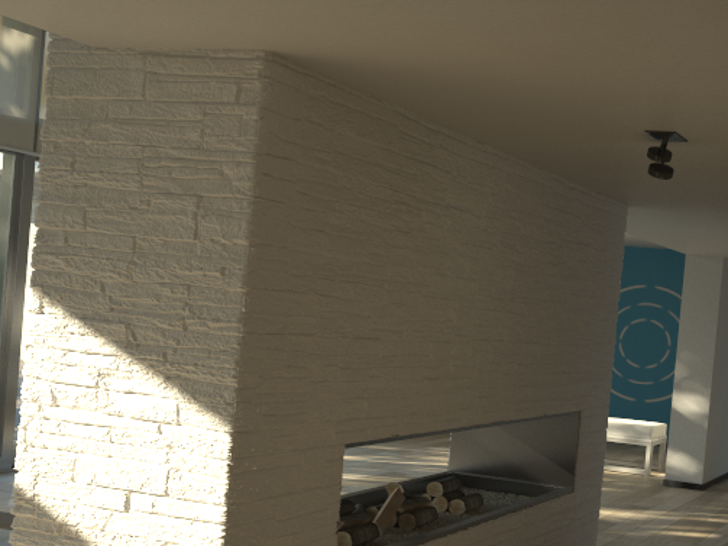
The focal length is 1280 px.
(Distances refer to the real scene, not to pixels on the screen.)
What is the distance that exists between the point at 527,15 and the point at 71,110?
1511 millimetres

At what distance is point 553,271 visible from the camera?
5.70 m

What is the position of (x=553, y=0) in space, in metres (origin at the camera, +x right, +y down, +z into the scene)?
(0.38, -0.54, 2.55)

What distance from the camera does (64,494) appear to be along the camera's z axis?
3.62 m

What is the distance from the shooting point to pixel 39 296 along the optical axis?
12.1 feet

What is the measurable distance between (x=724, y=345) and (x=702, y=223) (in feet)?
12.1

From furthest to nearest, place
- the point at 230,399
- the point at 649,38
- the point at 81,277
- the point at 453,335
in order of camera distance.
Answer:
the point at 453,335 > the point at 81,277 > the point at 230,399 > the point at 649,38

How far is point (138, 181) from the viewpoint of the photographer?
3558 mm

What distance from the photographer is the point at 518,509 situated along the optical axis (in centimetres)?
554

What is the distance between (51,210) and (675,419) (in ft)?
25.5

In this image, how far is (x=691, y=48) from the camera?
2.83 m

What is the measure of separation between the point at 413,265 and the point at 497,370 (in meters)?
0.98

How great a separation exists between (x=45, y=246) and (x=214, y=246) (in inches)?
21.6

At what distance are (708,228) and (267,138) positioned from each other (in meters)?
4.82

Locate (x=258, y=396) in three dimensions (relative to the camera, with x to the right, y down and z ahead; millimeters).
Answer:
(-282, 333, 3494)

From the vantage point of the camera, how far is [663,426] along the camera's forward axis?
11.5 meters

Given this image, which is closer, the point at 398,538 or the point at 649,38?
the point at 649,38

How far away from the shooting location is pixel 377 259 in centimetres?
408

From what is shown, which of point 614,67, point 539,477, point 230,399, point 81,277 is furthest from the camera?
point 539,477

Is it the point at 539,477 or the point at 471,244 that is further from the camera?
the point at 539,477

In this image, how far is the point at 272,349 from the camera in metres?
3.55

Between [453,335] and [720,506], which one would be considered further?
[720,506]

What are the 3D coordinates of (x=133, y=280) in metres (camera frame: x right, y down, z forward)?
(-0.62, 0.02, 3.55)
